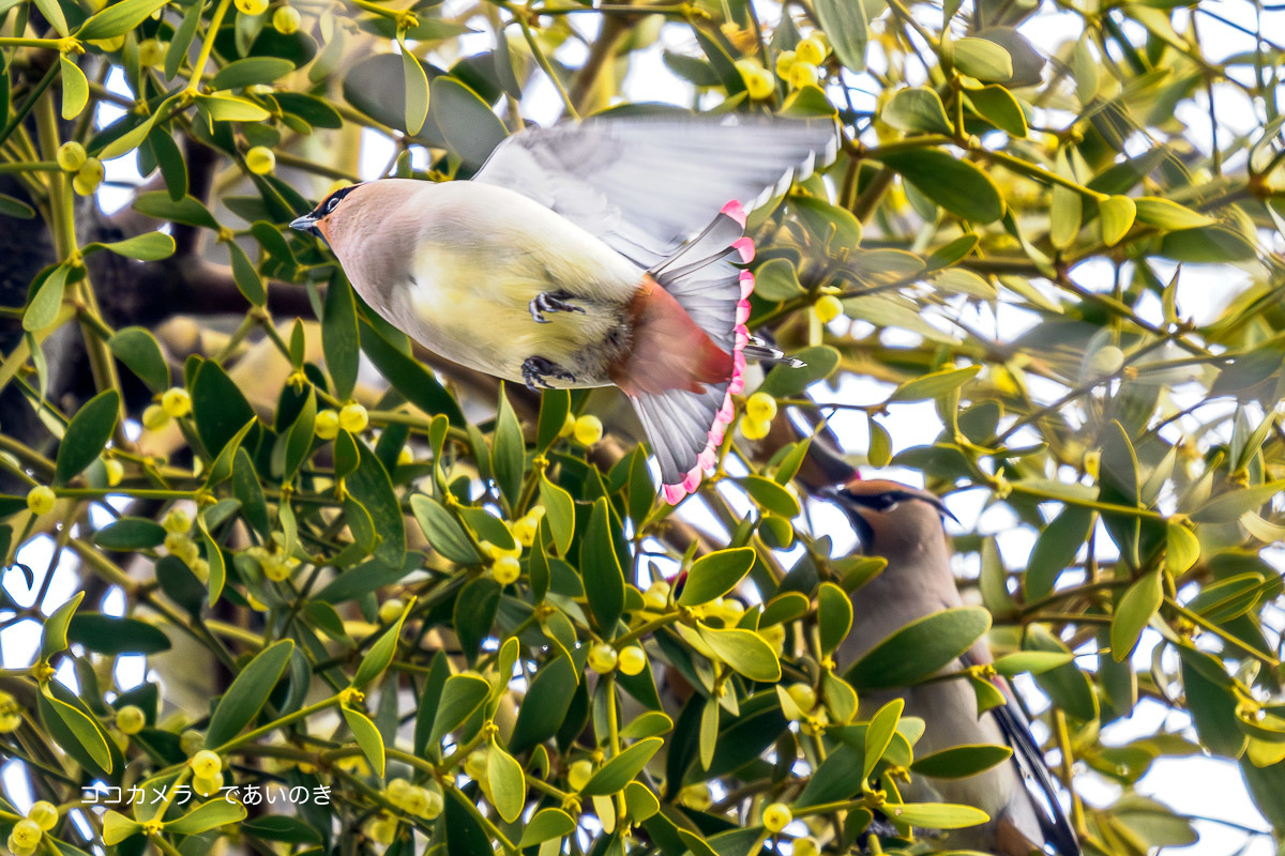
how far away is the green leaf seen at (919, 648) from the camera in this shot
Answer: ~59.2 centimeters
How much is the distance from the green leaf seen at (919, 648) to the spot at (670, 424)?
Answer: ~13.9 centimeters
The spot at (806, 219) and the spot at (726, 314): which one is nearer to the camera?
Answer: the spot at (726, 314)
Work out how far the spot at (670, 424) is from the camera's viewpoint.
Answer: ~51.4 centimeters
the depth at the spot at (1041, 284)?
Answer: ~65.3 centimeters
